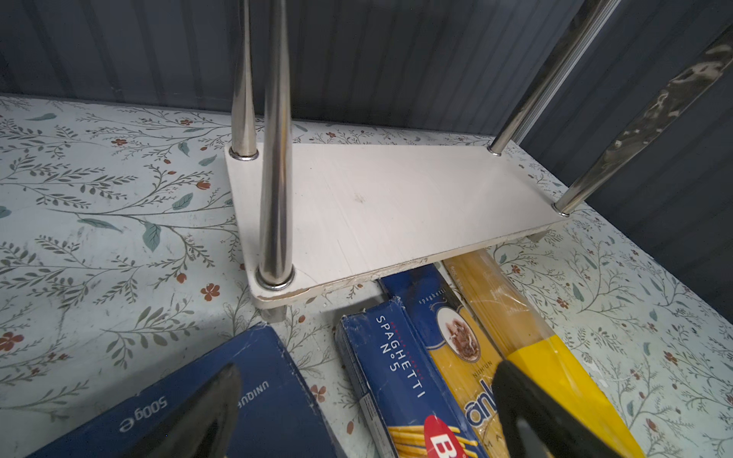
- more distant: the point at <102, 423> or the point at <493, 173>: the point at <493, 173>
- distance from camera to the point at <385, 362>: 211 millimetres
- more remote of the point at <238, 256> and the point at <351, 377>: the point at <238, 256>
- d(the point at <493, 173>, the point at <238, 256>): 417 millimetres
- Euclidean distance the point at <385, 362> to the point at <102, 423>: 168 millimetres
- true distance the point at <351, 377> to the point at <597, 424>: 231 millimetres
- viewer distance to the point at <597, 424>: 235 millimetres
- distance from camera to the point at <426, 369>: 224 millimetres
